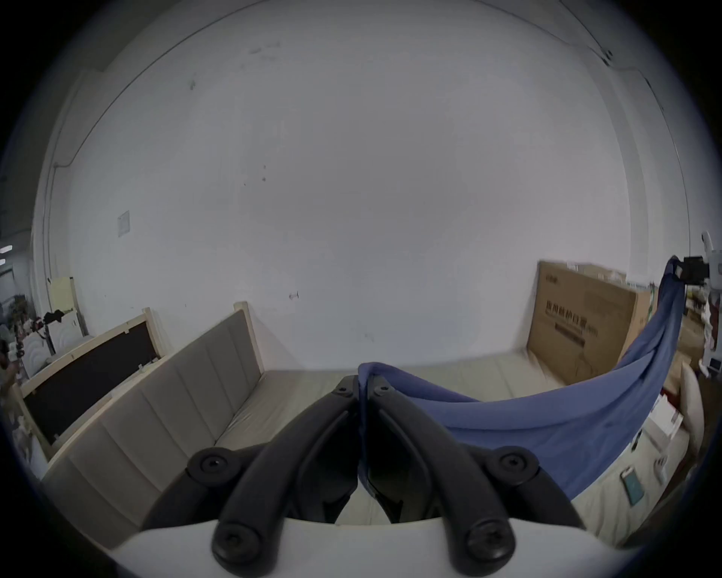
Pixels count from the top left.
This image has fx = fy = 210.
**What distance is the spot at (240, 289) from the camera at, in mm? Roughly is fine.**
About 945 mm.

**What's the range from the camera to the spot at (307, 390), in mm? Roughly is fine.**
About 878 mm.

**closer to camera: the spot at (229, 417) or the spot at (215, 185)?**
The spot at (229, 417).

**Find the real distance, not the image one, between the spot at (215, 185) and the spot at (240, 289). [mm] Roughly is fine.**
About 549 mm.

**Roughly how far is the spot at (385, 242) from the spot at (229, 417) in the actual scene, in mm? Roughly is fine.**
About 976 mm.

